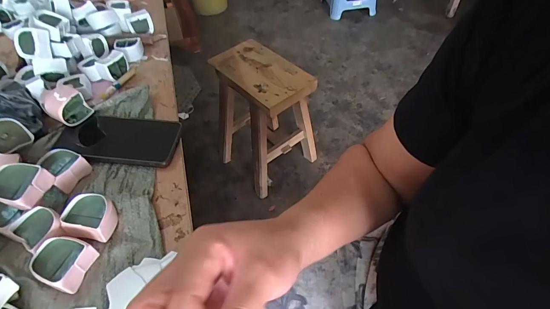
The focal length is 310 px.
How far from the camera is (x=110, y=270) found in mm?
325

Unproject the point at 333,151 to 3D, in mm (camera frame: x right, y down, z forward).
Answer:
(250, -14, 1331)

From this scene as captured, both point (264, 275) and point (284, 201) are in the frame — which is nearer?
point (264, 275)

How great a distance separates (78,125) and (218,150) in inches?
35.32

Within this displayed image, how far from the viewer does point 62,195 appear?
397mm

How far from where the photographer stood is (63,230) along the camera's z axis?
33.5 centimetres

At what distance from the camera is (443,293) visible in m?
0.237

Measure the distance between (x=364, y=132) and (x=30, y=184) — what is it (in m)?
1.226

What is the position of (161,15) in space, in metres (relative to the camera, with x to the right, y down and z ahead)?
(-0.258, -0.315, 0.710)

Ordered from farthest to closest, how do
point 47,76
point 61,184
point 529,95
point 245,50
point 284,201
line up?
point 284,201
point 245,50
point 47,76
point 61,184
point 529,95

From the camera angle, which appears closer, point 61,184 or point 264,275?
point 264,275

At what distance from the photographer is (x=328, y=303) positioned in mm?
416

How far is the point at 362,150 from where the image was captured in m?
0.376

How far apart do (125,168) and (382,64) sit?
5.167ft

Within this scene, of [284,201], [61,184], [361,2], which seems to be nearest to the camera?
[61,184]

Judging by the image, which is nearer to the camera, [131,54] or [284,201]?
[131,54]

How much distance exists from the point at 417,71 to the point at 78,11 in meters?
1.500

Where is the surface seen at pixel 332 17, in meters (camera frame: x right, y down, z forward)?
(0.362, -0.866, 1.985)

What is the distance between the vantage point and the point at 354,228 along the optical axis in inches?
12.72

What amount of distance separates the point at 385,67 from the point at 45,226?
1651 mm

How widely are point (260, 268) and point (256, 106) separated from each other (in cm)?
75.1

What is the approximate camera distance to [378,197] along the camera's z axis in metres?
0.344

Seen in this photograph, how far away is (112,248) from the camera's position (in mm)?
340
